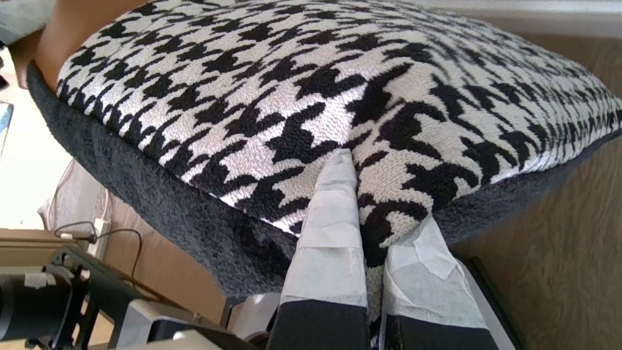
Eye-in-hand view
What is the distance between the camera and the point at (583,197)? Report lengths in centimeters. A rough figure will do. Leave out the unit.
66
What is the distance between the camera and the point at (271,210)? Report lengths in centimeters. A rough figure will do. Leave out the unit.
17
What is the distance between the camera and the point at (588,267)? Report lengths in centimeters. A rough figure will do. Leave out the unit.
63
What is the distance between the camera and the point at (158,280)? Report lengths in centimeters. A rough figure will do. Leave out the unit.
144
